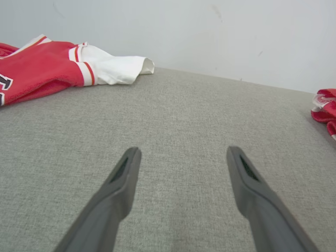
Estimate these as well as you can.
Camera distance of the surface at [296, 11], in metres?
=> 0.548 metres.
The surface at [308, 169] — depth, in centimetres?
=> 21.6 centimetres.
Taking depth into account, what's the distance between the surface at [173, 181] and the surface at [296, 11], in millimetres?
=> 606 millimetres.
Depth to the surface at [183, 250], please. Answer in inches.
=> 5.7 inches.
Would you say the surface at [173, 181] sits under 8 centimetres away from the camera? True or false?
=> False.
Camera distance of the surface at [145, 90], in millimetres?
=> 296 millimetres.
